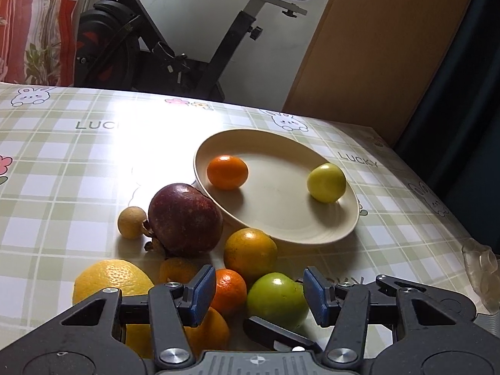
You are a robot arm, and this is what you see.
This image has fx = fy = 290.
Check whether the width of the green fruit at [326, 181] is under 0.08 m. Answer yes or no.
Yes
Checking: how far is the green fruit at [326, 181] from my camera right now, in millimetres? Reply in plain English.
The green fruit at [326, 181] lies at roughly 315 mm from the camera.
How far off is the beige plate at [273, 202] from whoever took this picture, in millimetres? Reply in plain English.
The beige plate at [273, 202] appears at a camera distance of 310 mm.
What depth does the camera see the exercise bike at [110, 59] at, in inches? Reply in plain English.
The distance from the camera to the exercise bike at [110, 59] is 37.2 in.
